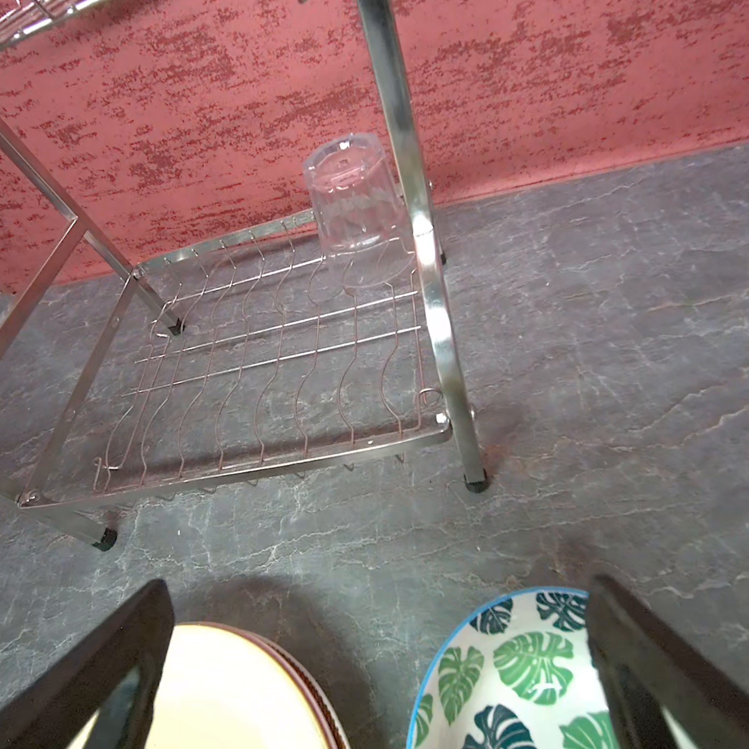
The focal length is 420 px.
In my own camera frame, to point at the half-hidden green-leaf bowl at (510,688) I have to go down.
Relative to my fingers, the half-hidden green-leaf bowl at (510,688) is on my right.
